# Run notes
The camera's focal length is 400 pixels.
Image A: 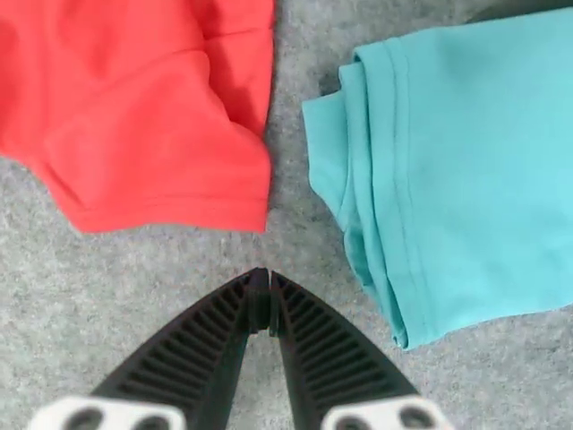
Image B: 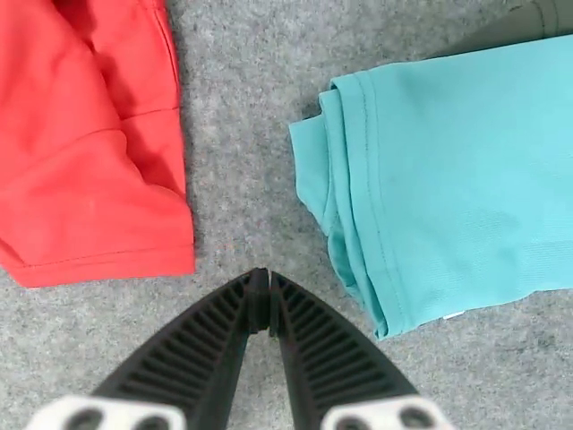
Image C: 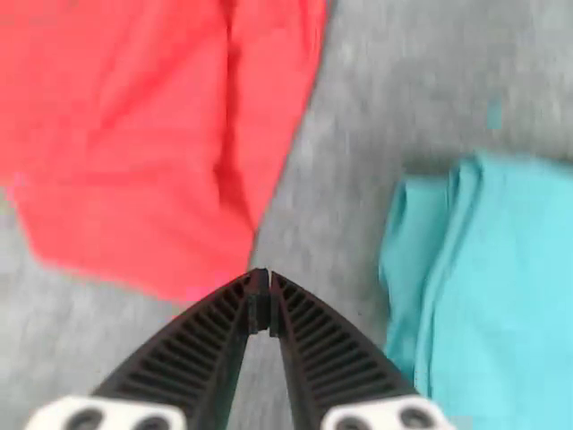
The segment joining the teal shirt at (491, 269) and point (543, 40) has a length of 129 millimeters.
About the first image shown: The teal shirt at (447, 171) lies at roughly 188 millimeters from the camera.
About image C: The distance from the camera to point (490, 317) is 208 millimeters.
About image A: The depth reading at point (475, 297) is 204 millimeters.
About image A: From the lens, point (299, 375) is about 88 millimeters away.
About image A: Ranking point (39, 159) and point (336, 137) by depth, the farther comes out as point (39, 159).
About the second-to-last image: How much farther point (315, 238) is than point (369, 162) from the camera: 47 millimeters.
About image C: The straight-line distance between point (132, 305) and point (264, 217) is 86 millimeters.
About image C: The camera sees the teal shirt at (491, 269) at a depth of 204 millimeters.
